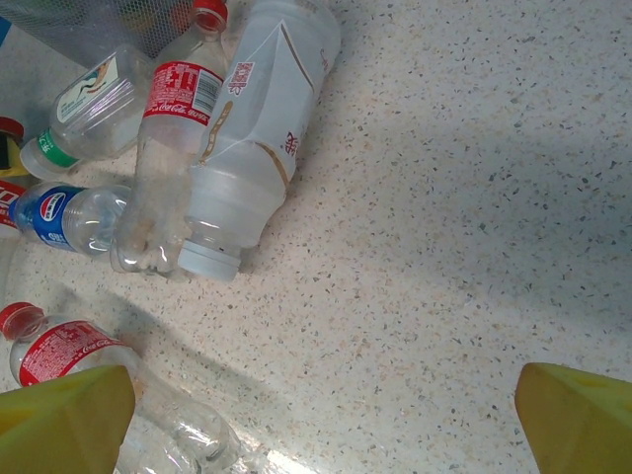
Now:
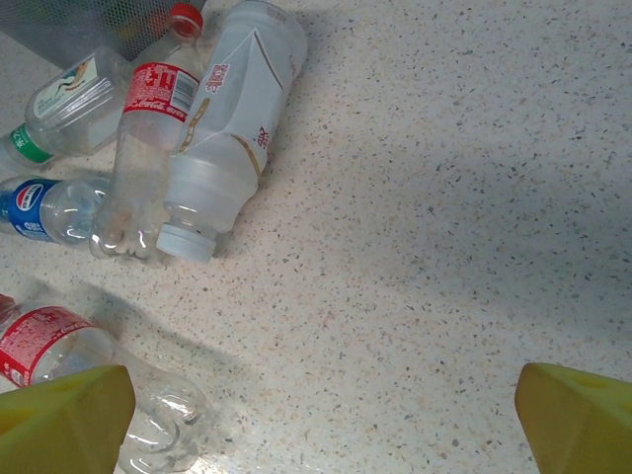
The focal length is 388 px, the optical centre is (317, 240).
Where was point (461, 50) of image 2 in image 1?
[521, 37]
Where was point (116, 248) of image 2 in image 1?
[136, 263]
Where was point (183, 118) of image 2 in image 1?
[205, 122]
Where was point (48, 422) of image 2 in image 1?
on the gripper
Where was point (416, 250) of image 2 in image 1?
[464, 273]
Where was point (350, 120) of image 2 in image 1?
[388, 121]
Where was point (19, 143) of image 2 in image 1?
[44, 148]
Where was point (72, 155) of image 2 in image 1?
[97, 159]
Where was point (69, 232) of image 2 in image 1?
[91, 245]
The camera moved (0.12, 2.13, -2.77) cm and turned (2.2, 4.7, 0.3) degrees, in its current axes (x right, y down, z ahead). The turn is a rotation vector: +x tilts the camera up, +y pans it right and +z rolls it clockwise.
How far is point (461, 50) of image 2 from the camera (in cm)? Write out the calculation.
Same point in image 1: (521, 37)
Lens distortion: small
Corrected for the turn = (521, 37) rotated by (-2.2, -4.7, -0.3) degrees = (478, 62)
Shift in x = 478 - 461 = 17 px
Pixels from centre = 478 - 317 = 161 px
Depth = (focal length * move right - pixels from centre * move ahead) / shift = (388 * 0.12 - 161 * (-2.77)) / 17 = (46.56 - (-445.97)) / 17 = 492.53 / 17 = 29.0 cm
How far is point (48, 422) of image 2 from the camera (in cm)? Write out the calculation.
Same point in image 1: it moves with the camera, so can't triangulate
Estimated depth ~ 6.5 cm
